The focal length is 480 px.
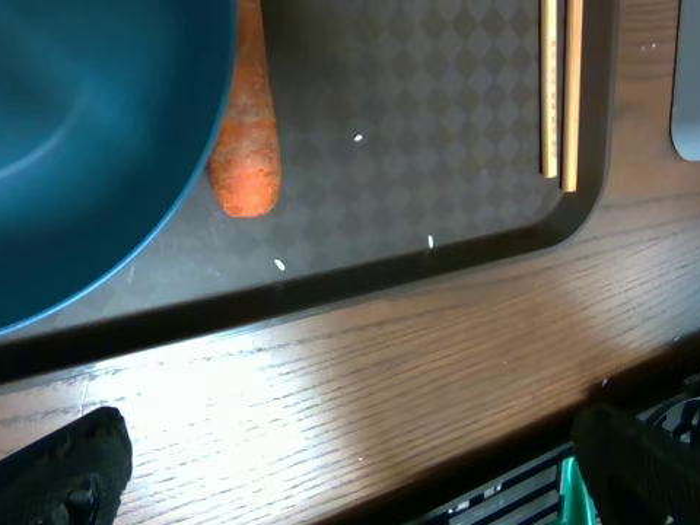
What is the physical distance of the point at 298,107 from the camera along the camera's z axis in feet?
0.678

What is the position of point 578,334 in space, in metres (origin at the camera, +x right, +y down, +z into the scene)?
(0.157, 0.050, 0.324)

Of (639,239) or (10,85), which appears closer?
(10,85)

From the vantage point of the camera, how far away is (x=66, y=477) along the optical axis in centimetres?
7.7

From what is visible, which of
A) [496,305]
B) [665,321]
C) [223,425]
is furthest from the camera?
[665,321]

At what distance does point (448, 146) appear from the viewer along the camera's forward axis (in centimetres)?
24.2

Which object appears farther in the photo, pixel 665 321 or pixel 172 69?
pixel 665 321

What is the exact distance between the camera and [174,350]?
213mm

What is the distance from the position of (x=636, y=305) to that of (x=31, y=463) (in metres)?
0.374

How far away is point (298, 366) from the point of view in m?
0.241

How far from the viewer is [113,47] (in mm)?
168

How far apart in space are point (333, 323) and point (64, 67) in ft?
0.515

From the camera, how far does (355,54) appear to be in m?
0.212

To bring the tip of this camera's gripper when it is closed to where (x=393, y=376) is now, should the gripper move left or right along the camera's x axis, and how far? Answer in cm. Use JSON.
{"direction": "right", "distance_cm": 2.5}

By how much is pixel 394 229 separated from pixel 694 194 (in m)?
0.252

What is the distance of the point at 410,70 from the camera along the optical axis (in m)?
0.225

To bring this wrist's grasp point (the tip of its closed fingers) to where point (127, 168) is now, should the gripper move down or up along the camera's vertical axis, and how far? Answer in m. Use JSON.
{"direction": "up", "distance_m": 0.068}

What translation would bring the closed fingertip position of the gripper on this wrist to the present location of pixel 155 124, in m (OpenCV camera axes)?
(-0.068, -0.083, 0.072)

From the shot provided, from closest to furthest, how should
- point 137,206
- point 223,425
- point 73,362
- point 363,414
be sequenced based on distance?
point 137,206
point 73,362
point 223,425
point 363,414

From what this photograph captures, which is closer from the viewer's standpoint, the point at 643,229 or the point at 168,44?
the point at 168,44

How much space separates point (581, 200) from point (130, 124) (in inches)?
9.56

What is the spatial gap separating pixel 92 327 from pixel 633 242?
33.2 centimetres

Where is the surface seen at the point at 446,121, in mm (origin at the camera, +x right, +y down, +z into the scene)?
(49, -71, 239)

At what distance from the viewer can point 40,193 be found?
0.171 m

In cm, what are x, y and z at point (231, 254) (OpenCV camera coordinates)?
(-5.3, -0.4, 21.0)

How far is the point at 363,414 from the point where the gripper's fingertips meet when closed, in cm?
17.8

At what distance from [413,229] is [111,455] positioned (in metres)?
0.182
